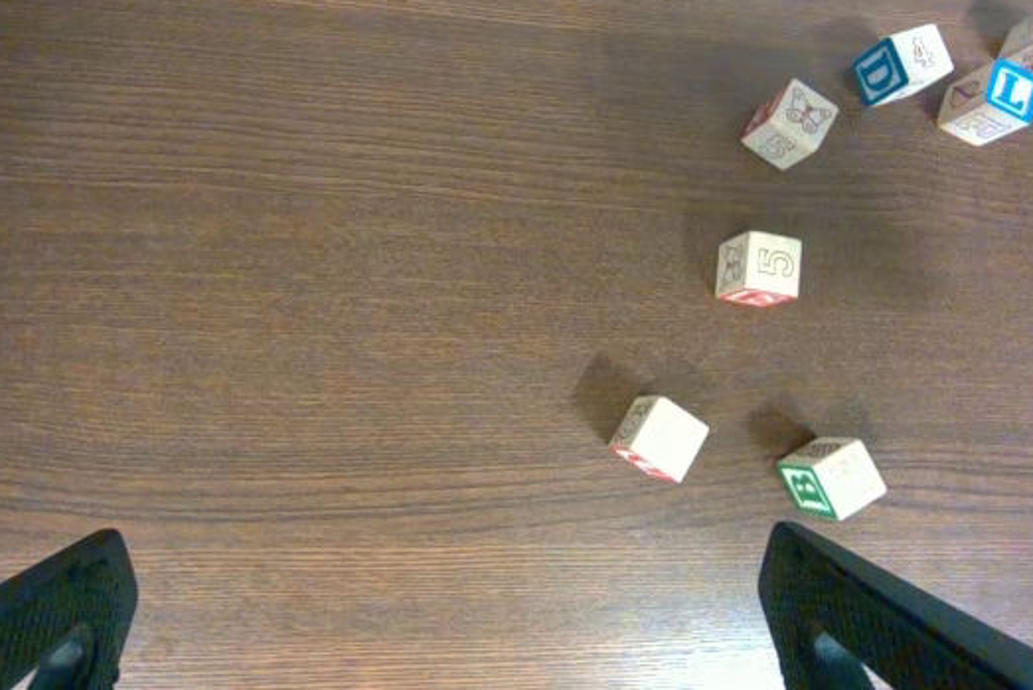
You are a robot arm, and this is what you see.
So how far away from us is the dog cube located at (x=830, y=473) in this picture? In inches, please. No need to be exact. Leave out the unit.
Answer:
12
